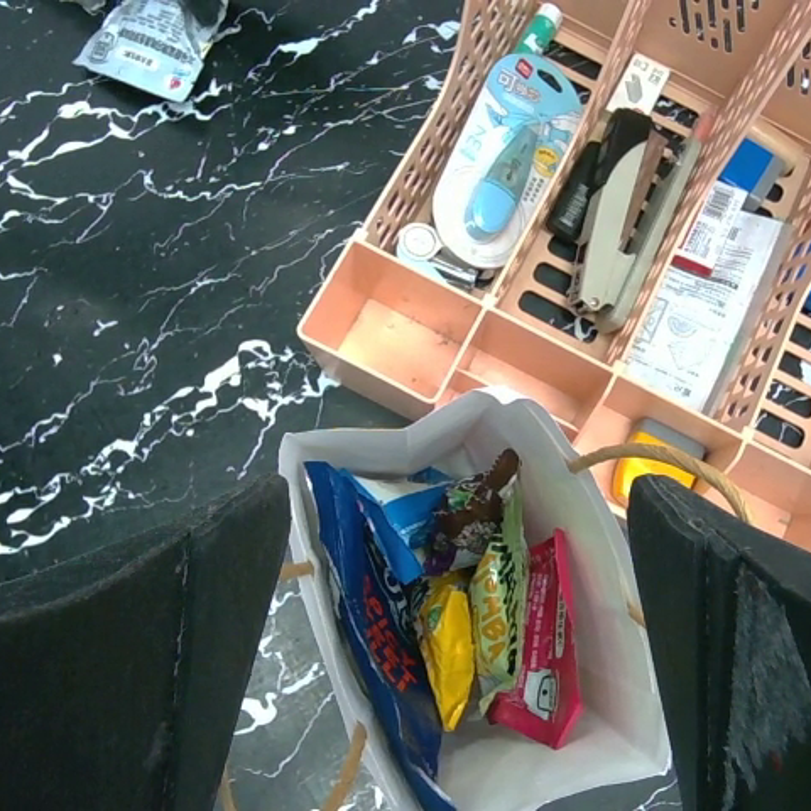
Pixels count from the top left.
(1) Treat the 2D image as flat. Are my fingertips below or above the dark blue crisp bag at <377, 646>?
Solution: In the 2D image, the fingertips are above the dark blue crisp bag at <377, 646>.
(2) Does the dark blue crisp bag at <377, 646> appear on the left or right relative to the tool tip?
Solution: The dark blue crisp bag at <377, 646>? left.
